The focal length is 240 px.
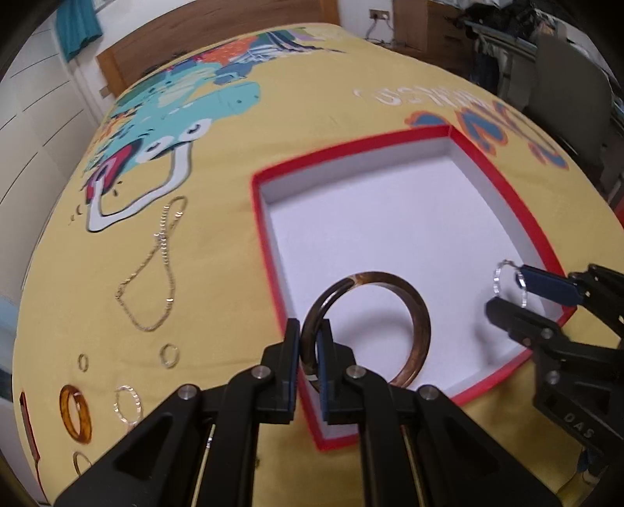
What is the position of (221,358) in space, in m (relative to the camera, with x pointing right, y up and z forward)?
(-0.063, -0.070, 0.155)

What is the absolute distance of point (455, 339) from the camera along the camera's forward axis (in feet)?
0.45

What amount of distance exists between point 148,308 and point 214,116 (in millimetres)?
355

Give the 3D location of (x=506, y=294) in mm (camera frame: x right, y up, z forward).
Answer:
(157, -25, 141)

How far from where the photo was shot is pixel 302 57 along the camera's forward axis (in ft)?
1.85

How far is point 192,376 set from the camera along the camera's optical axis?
5.96 inches

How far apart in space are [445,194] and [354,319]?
0.15 metres

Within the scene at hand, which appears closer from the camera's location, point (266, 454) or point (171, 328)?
point (266, 454)

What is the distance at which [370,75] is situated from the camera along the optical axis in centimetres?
39.9

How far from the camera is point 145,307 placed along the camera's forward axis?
18.3 cm

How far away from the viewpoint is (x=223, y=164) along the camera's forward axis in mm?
256

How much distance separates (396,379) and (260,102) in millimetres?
446

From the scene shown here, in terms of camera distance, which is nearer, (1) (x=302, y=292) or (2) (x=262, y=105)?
(1) (x=302, y=292)

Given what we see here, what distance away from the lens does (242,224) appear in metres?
0.21

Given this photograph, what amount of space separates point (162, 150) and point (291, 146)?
0.801 ft

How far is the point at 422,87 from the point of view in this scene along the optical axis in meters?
0.34

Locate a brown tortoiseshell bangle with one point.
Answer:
(419,335)

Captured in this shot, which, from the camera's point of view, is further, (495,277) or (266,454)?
(495,277)
